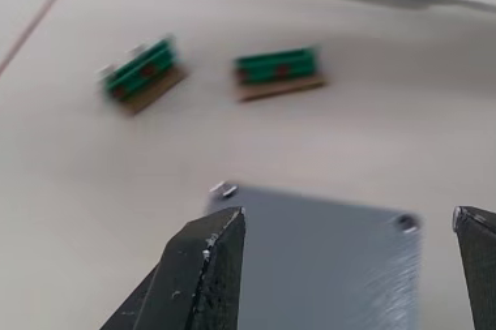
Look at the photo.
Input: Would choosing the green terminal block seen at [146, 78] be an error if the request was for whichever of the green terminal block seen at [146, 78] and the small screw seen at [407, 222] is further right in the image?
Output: Yes.
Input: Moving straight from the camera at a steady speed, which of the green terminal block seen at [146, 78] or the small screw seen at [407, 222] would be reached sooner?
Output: The small screw.
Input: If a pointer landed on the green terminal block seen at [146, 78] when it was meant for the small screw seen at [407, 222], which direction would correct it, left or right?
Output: Right.
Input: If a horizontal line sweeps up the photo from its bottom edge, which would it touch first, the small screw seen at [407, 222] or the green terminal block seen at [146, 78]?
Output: The small screw.
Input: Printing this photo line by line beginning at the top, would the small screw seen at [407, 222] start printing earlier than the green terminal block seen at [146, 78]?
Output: No.
